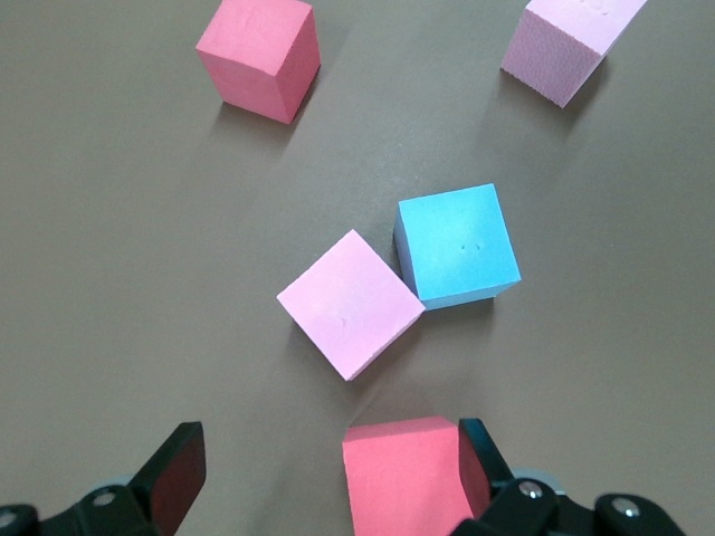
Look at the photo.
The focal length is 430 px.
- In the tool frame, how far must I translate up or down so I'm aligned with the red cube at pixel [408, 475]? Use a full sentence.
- The TCP, moving up or down in the gripper frame to center on the red cube at pixel [408, 475], needs to go 5.4 centimeters down.
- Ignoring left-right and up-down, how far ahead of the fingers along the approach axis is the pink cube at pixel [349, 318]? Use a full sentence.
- Along where the gripper points, the separation between its tips and the pink cube at pixel [349, 318] is 8.1 centimeters.
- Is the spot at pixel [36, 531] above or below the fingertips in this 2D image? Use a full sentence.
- In the 2D image, the spot at pixel [36, 531] is below the fingertips.
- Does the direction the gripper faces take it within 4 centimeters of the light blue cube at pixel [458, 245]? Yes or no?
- no
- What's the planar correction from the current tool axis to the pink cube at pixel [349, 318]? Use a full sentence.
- To line the gripper up with the pink cube at pixel [349, 318] in its own frame, it should move 0.5 centimeters right and 2.3 centimeters up.
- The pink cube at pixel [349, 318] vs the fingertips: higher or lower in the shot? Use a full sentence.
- The pink cube at pixel [349, 318] is higher in the shot.
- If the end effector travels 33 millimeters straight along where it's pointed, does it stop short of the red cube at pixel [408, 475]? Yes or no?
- yes
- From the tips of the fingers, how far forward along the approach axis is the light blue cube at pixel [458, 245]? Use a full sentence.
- In the pointing direction, the distance still to close between the jaws and the light blue cube at pixel [458, 245] is 9.2 centimeters.
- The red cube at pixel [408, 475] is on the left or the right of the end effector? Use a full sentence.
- Relative to the gripper, the red cube at pixel [408, 475] is on the right.
